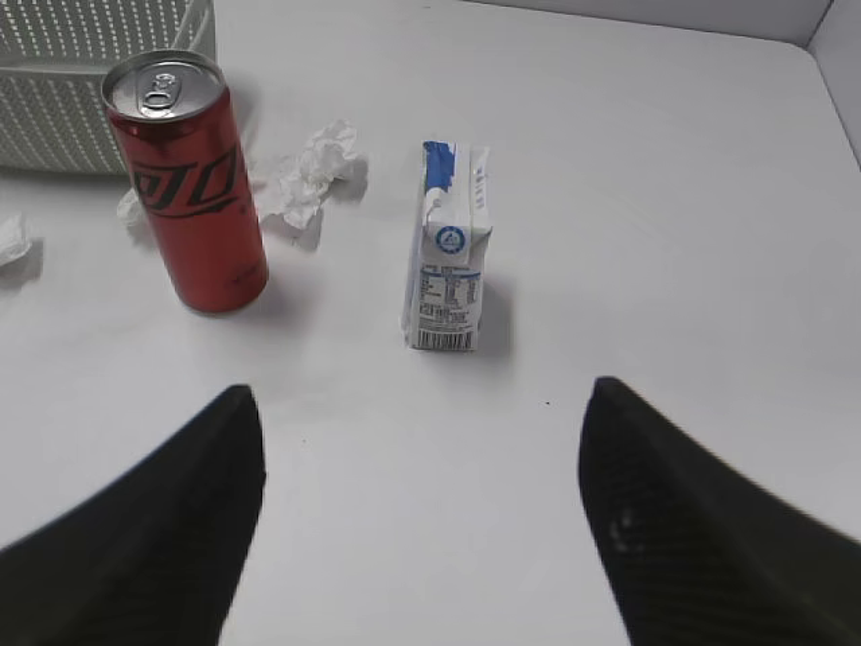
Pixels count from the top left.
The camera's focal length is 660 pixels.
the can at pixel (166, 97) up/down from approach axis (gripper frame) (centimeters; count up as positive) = 3.2
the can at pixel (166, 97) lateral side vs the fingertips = left
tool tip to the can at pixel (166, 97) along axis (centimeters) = 21.0
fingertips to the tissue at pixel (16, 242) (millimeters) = 377
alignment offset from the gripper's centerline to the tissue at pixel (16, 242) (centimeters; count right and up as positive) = (-24.1, -6.2)
